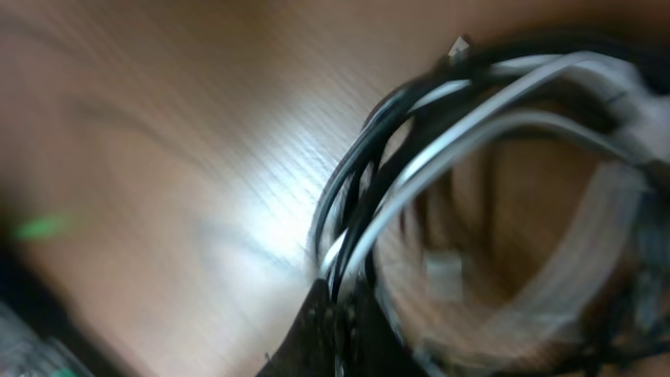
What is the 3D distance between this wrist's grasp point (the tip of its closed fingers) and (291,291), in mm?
119

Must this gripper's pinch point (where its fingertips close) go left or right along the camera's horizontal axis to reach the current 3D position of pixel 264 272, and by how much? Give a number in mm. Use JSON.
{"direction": "left", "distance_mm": 42}

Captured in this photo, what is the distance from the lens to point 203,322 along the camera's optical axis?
9.35 inches

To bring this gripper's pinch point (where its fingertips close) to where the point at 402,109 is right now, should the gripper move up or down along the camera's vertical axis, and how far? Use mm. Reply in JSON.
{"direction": "up", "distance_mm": 71}

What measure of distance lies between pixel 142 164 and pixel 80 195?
0.226 ft

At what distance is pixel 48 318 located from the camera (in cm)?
28.5

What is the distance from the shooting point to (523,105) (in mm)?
144

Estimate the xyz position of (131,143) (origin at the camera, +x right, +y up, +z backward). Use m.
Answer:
(-0.129, 0.028, -0.218)

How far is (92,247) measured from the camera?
25.4 centimetres

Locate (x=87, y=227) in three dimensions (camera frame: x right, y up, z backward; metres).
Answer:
(-0.182, -0.030, -0.251)

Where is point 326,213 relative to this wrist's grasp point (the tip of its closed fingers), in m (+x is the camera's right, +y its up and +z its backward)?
(-0.003, 0.021, -0.091)

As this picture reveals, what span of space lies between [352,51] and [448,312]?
0.469 ft

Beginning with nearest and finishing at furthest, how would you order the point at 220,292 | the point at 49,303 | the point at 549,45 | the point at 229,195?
1. the point at 549,45
2. the point at 229,195
3. the point at 220,292
4. the point at 49,303

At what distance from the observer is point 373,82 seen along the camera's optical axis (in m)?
0.162

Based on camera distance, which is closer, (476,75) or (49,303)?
(476,75)

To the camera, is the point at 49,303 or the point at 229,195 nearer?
the point at 229,195

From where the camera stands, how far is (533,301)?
16.7cm

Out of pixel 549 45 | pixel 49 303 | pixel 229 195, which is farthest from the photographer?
pixel 49 303

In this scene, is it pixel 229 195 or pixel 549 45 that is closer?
pixel 549 45

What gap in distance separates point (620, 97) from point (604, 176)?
1.29 inches

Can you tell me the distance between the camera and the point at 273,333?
8.67 inches

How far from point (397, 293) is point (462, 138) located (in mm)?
90

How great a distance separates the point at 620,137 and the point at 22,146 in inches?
14.42

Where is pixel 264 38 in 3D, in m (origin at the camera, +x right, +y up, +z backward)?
(-0.035, 0.076, -0.173)

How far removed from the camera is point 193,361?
0.251 m

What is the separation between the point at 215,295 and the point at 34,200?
169mm

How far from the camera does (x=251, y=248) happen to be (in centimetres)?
20.8
